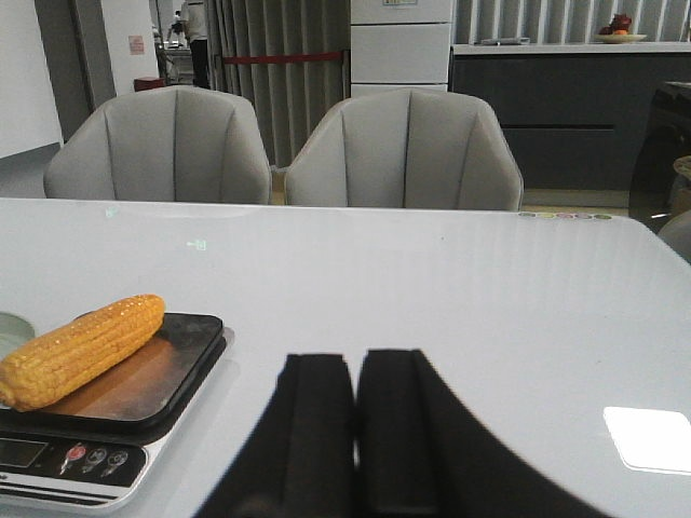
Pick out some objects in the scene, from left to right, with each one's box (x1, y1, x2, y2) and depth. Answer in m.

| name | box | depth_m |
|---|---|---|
| yellow corn cob | [0, 295, 165, 411] | 0.359 |
| digital kitchen scale | [0, 313, 232, 514] | 0.345 |
| black tray | [0, 313, 226, 442] | 0.375 |
| gray chair | [43, 86, 271, 204] | 1.223 |
| gray chair | [285, 88, 523, 210] | 1.153 |
| white paper square | [604, 407, 691, 475] | 0.383 |
| gray chair | [658, 210, 691, 263] | 0.728 |

